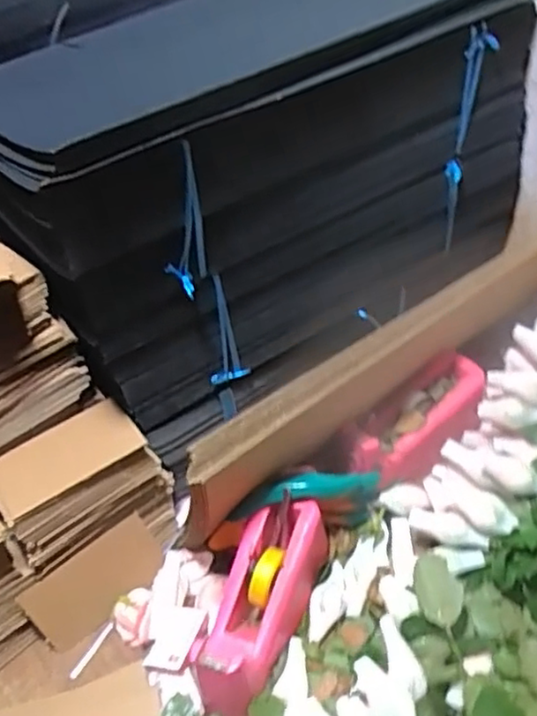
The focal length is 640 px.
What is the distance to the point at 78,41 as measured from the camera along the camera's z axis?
0.68 m

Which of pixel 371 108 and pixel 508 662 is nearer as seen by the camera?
pixel 508 662

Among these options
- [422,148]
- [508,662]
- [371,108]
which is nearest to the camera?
[508,662]

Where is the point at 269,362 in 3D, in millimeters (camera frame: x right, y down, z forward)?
(4, 8, 741)

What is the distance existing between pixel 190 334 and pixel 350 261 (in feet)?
0.65

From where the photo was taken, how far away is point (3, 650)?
66.9 centimetres

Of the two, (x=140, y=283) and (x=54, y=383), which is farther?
(x=54, y=383)

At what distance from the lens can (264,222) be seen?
24.79 inches

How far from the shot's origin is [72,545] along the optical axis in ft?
2.19

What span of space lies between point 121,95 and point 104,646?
0.58m

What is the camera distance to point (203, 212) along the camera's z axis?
593mm

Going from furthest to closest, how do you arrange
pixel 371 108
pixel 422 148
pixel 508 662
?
pixel 422 148, pixel 371 108, pixel 508 662

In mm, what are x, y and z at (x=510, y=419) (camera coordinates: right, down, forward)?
(269, 69, 686)

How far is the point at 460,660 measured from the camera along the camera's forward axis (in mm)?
553

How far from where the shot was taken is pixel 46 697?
2.100ft

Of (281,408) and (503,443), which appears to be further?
(503,443)

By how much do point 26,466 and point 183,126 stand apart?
15.12 inches

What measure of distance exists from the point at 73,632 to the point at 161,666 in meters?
0.12

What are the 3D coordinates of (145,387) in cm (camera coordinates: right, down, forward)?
(-12.0, 3.3, 66.5)

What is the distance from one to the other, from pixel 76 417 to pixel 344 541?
1.031 ft

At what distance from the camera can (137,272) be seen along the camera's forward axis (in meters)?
0.58

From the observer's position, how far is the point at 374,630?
62.2 centimetres

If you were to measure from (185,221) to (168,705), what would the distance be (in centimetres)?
43.0
